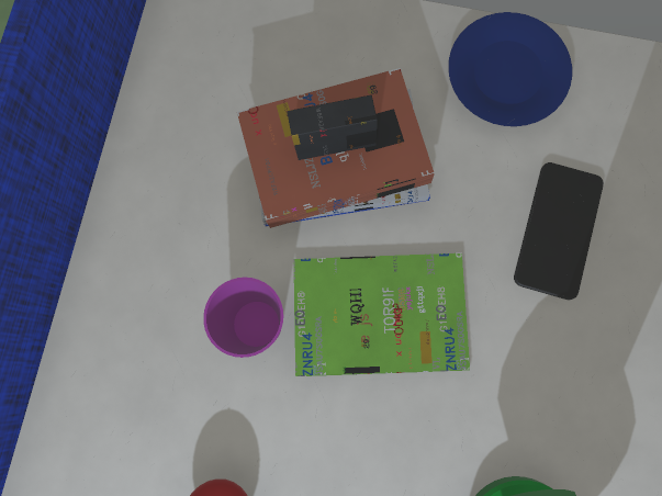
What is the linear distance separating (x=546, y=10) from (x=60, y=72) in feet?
2.205

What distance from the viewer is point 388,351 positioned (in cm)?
74.7

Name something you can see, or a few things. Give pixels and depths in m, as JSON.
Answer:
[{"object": "cup", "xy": [243, 317], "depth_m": 0.768}, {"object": "book", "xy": [380, 315], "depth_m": 0.756}, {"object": "box", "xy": [333, 127], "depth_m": 0.664}]

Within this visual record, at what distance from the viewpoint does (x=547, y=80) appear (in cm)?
80.7

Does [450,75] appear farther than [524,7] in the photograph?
No

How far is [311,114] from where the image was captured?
668mm

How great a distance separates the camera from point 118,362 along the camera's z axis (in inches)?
30.23

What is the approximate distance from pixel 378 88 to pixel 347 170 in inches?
4.13

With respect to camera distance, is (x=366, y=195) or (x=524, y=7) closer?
(x=366, y=195)

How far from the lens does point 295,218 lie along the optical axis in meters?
0.751

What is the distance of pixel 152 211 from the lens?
80.3 cm

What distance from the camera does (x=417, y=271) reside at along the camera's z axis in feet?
2.506

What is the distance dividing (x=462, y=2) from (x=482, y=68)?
217 millimetres

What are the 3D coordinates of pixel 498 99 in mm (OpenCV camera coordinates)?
(209, -185, 808)

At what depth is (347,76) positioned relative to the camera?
2.713 feet

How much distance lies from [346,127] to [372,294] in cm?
20.2

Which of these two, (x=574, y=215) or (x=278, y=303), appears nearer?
(x=278, y=303)

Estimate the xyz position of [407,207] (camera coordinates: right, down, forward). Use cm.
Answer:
(9.3, -4.8, 78.9)
